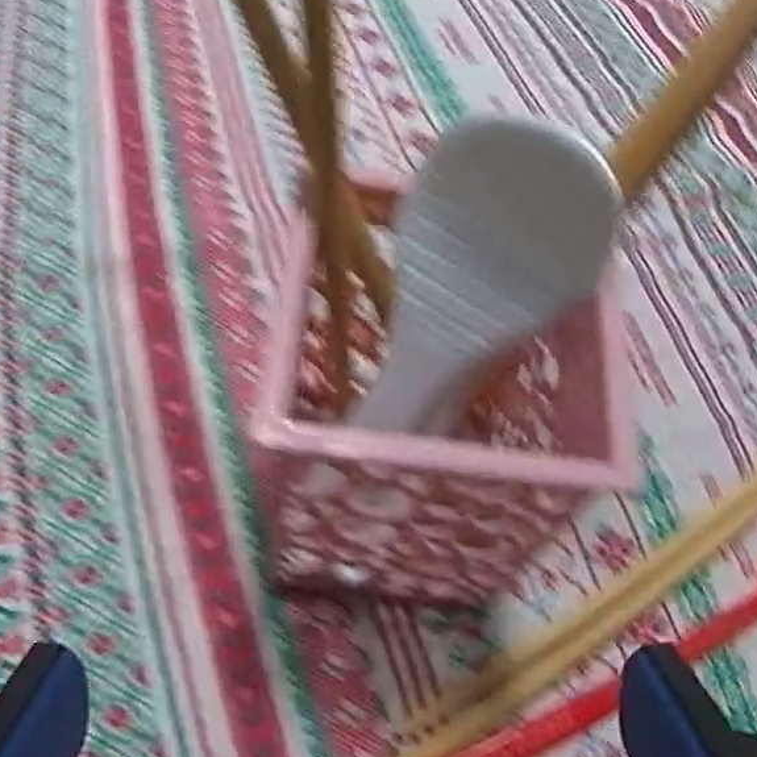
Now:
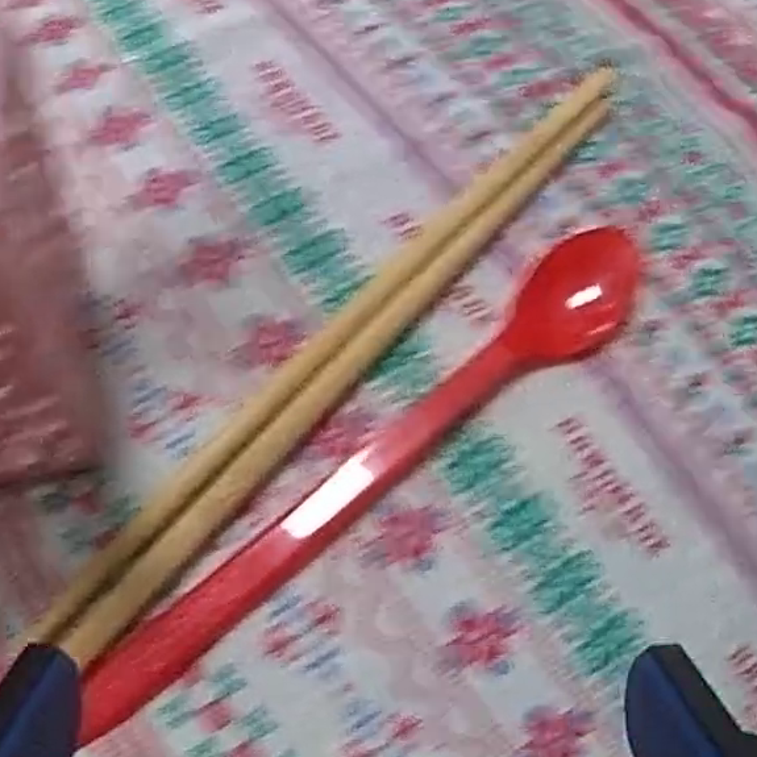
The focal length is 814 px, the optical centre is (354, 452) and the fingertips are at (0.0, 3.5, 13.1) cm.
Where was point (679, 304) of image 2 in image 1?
out of view
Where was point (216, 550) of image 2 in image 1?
[556, 692]
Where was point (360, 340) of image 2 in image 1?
[673, 568]
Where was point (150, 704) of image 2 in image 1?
out of view
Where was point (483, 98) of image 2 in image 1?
out of view
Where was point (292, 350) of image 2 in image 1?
[627, 562]
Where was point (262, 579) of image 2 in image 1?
[582, 720]
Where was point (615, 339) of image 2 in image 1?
out of view
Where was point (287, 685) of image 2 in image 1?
out of view
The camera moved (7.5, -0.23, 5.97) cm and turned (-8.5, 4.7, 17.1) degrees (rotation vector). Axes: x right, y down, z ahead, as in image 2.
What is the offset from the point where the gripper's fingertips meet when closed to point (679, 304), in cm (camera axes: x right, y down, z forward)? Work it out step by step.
Match in image 1: out of view, so can't triangulate
Estimated depth ≈ 18.7 cm
Right of the camera ≈ 8.0 cm
Down from the camera ≈ -3.6 cm
From the fingertips = (right, down, depth) − fingertips = (8.0, -3.6, 18.7) − (0.0, 3.5, 13.1) = (8.0, -7.1, 5.6) cm
Between the fingers? no
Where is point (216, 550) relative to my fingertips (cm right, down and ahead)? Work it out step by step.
Match in image 1: (556, 692)
Lens distortion: large, but it has little effect on this depth
Corrected for the turn = (556, 692) rotated by (8.5, -4.7, -17.1) degrees = (524, 507)
Parallax in x = 524 − 216 = 308 px
Pixels from centre = 524 − 354 = 170 px
Depth = (focal length × move right − pixels from centre × move ahead) ÷ parallax = (814 × 7.5 − 170 × 5.97) ÷ 308 = (6105 − 1014.9) ÷ 308 = 5090.1 ÷ 308 = 16.5 cm
Right of the camera = (x − centre x) × depth ÷ focal length = (216 − 354) × 16.5 ÷ 814 = -2.8 cm
Down from the camera = (y − centre y) × depth ÷ focal length = (550 − 452) × 16.5 ÷ 814 = 2.0 cm
From the fingertips = (right, down, depth) − fingertips = (-2.8, 2.0, 16.5) − (0.0, 3.5, 13.1) = (-2.8, -1.5, 3.4) cm
Between the fingers? no
